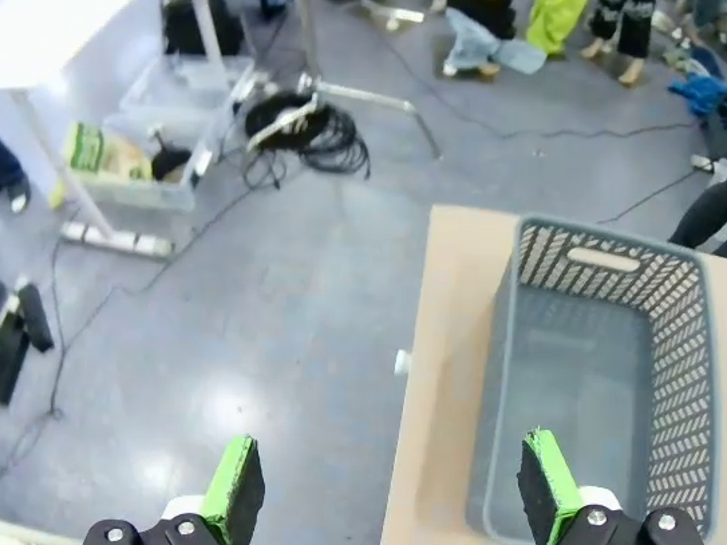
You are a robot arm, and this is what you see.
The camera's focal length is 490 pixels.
Out of the point at (244, 314) and the basket located at (684, 379), which is closer in? Tell me briefly. the basket located at (684, 379)
The point at (529, 51) closer than 3 m to the lens? Answer yes or no. Yes
Can you tell how much farther the camera is from the point at (343, 10) than from the floor located at (212, 312) in m? Tell me briefly. The point at (343, 10) is 0.90 m farther back.
The basket located at (684, 379) to the floor located at (212, 312), how far in m? Tell me briefly. Roughly 1.35 m in a straight line.
